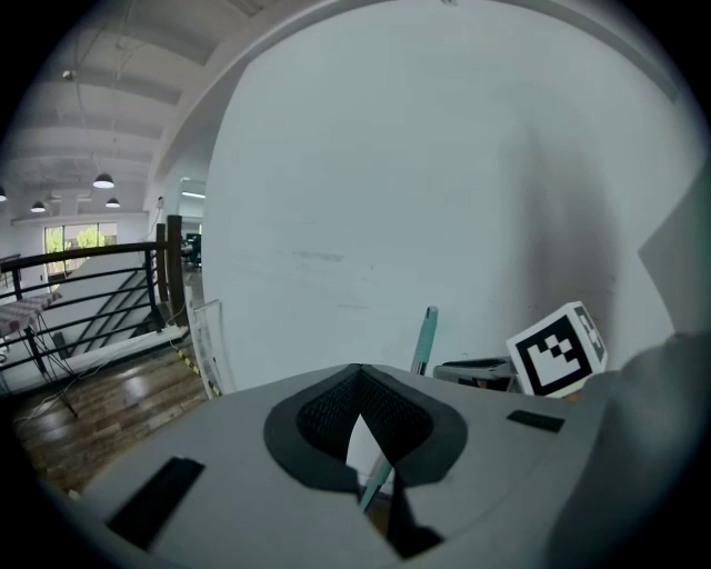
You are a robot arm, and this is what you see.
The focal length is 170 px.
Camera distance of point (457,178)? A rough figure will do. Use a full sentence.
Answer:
The z-distance from the camera to point (457,178) is 9in.
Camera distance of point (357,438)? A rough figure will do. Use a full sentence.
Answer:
The z-distance from the camera to point (357,438) is 15in.
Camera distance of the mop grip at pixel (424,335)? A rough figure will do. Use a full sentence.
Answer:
The z-distance from the camera to the mop grip at pixel (424,335) is 11in.
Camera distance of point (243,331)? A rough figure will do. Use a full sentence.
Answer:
The z-distance from the camera to point (243,331) is 21in.
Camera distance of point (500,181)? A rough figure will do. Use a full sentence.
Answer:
The z-distance from the camera to point (500,181) is 8in.
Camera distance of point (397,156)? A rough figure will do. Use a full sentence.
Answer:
The z-distance from the camera to point (397,156) is 11in.
